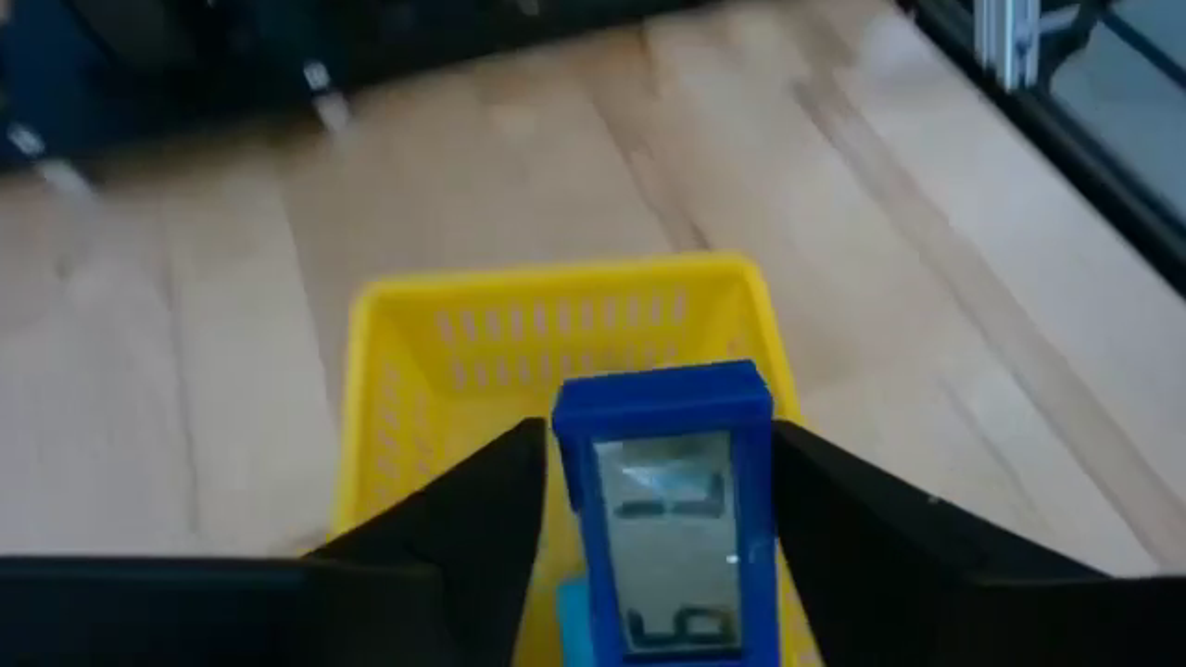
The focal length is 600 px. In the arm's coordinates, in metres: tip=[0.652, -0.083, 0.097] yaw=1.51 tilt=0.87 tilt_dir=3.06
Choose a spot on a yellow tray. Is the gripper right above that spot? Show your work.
Yellow tray: at (555, 325)
Where the gripper would land: (653, 444)
Gap right in the image: about -0.022 m
Gap up in the image: about 0.056 m
Image right, in the arm's axes = (cos(yaw), sin(yaw)) = (cos(1.51), sin(1.51)) = (0.061, 0.998)
Image up, in the arm's axes = (-sin(yaw), cos(yaw)) = (-0.998, 0.061)
Move = gap right * image right + gap up * image up = -0.022 * (0.061, 0.998) + 0.056 * (-0.998, 0.061) = (-0.057, -0.019) m
Goal = tip + move = (0.652, -0.083) + (-0.057, -0.019) = (0.595, -0.102) m
Distance to move = sqrt((-0.057)^2 + (-0.019)^2) = 0.060 m
Lined up (within 0.02 m)? 0.060 >= 0.02, so no
